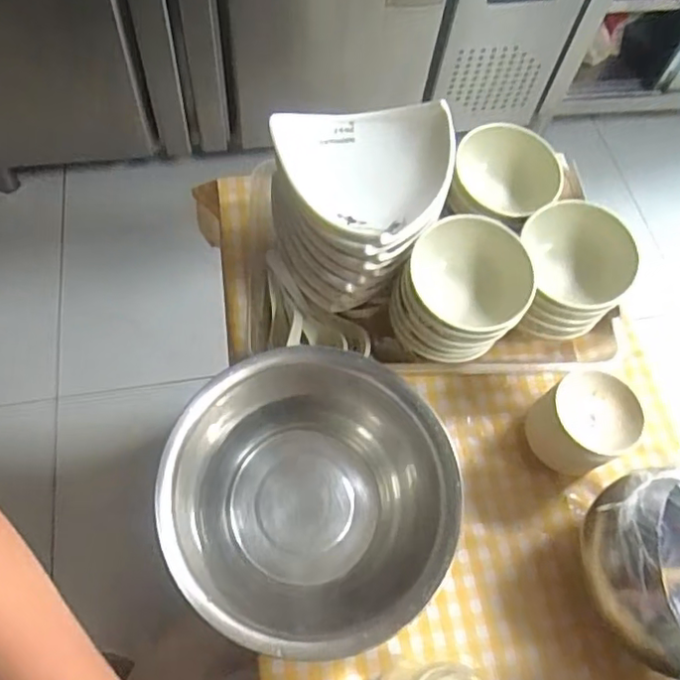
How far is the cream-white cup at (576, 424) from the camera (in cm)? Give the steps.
Opposite edges: (541, 463), (628, 386)
Real size ≈ 12.0 cm
Size in the image = √((628 - 541)² + (463 - 386)²) = 116 px
Focal length ≈ 620 px
Depth = focal length · real size / size in the image = 620 · 12.0 / 116 = 64.1 cm
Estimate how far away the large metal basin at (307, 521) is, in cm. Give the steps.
Opposite edges: (303, 345), (303, 662)
Real size ≈ 30.3 cm
Size in the image = 662 - 345 = 317 px
Depth = focal length · real size / size in the image = 620 · 30.3 / 317 = 59.3 cm
